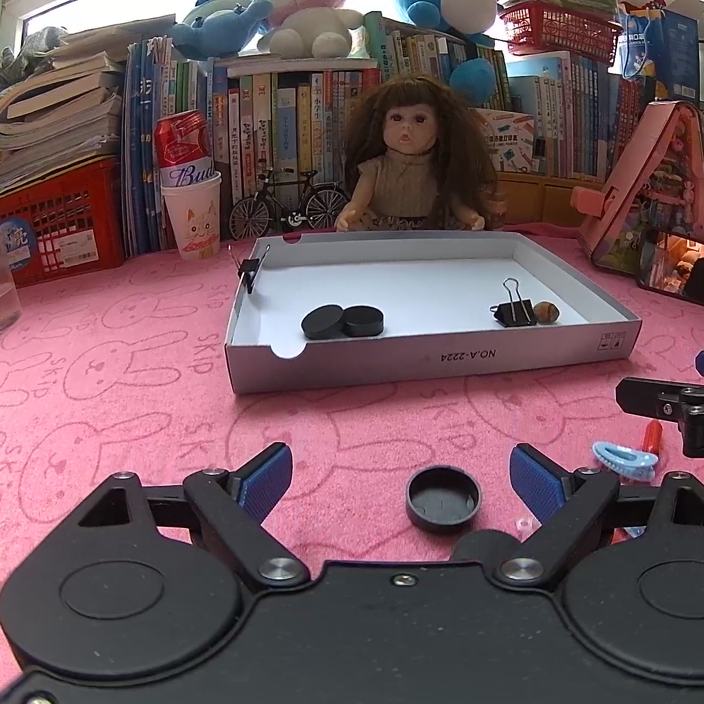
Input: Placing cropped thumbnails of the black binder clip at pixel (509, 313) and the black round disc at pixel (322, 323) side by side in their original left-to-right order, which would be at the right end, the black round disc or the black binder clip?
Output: the black binder clip
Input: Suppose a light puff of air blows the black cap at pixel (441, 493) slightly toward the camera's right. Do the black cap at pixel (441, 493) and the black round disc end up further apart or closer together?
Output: further apart
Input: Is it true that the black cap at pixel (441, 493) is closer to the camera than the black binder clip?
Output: yes
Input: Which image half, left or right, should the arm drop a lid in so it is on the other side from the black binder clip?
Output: left
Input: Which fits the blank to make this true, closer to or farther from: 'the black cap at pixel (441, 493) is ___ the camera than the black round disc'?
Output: closer to
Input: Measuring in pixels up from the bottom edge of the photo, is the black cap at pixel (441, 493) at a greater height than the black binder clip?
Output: no
